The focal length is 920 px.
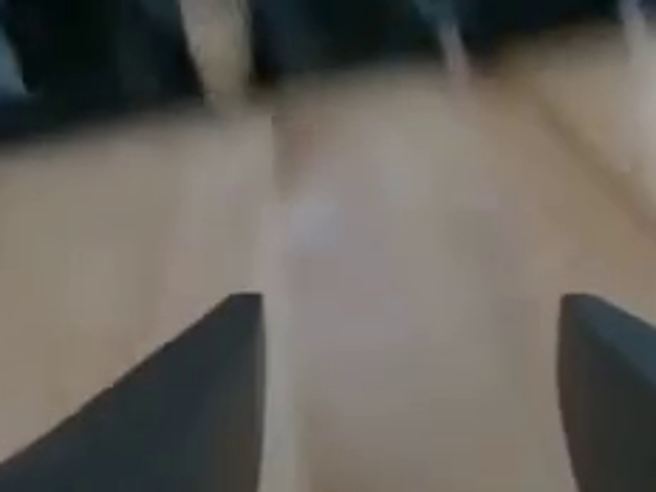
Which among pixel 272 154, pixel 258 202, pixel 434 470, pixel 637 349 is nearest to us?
pixel 637 349

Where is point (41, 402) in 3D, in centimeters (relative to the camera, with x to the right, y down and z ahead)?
(-9.0, 4.9, 29.3)

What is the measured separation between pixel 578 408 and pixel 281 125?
1.270 feet

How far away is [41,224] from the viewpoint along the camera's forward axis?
1.378 ft

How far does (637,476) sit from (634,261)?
0.732ft

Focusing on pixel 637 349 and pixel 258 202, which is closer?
pixel 637 349

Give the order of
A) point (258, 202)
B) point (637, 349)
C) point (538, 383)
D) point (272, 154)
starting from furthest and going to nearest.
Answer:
point (272, 154)
point (258, 202)
point (538, 383)
point (637, 349)

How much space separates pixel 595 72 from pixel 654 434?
40.1 centimetres

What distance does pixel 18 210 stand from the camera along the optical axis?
1.442ft

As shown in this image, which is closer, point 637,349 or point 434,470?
point 637,349

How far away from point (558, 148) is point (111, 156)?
230 mm

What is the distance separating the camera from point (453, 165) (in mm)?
392

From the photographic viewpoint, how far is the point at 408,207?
14.31 inches

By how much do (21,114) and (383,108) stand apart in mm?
220

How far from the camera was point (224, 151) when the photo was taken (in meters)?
0.46

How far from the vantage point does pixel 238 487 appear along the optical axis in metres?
0.09

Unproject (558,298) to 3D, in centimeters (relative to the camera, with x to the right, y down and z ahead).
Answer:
(7.2, 1.6, 28.8)

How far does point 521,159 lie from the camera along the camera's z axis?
38.4cm

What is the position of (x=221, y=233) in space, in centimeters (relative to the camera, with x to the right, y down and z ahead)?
(-4.3, -0.6, 37.5)

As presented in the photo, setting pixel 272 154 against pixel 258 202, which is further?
pixel 272 154

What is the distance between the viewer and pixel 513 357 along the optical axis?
0.27m

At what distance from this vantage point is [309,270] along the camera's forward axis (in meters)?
0.34
